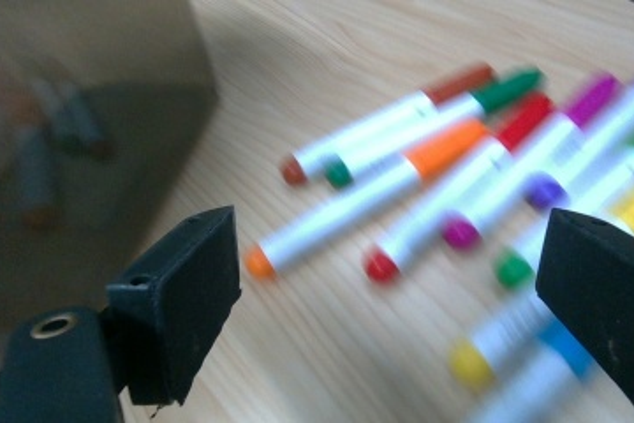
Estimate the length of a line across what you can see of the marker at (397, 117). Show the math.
True size ~ 13.3 cm
Opposite edges: (282, 175), (492, 70)
Apparent size = sqrt((492 - 282)**2 + (175 - 70)**2) = 235 px
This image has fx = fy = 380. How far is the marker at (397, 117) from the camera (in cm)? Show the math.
Depth = focal length * true size / apparent size = 380 * 13.3 / 235 = 21.5 cm
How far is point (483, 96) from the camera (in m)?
0.20
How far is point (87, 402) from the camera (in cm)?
4.4
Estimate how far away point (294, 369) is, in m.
0.15
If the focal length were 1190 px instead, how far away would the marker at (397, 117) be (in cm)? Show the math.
Depth = focal length * true size / apparent size = 1190 * 13.3 / 235 = 67.3 cm
